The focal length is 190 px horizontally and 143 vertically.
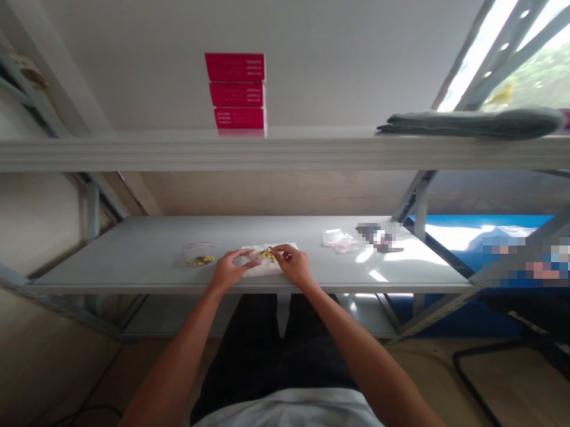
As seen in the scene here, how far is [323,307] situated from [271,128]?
0.83 meters

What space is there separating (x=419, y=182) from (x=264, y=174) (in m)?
0.63

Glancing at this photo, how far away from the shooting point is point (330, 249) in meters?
0.59

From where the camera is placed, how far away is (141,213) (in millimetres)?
912

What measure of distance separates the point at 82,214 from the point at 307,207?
975mm

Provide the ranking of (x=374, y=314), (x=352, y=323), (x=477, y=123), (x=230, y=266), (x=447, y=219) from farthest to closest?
(x=374, y=314), (x=447, y=219), (x=230, y=266), (x=352, y=323), (x=477, y=123)

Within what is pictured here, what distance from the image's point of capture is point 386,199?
1.10 meters

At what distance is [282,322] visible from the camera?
1.799ft

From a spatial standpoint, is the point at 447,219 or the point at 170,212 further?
the point at 170,212

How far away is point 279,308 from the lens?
1.947ft

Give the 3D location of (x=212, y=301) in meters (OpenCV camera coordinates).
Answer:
(-0.149, 0.240, 0.380)

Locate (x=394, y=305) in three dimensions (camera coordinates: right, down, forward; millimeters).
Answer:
(487, 545, 865)

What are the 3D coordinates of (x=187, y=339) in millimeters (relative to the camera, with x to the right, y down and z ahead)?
(-176, 304, 332)

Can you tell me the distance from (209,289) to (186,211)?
2.609 ft

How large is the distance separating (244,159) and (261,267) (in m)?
0.65

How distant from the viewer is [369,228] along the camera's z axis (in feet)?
2.21

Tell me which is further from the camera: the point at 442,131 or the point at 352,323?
the point at 352,323

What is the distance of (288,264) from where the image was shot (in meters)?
0.45

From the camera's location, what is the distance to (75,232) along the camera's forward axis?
25.07 inches

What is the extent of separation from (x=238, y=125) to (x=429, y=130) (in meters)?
0.35

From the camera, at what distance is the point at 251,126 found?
42.1 centimetres

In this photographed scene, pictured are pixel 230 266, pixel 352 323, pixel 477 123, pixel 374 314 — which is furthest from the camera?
pixel 374 314
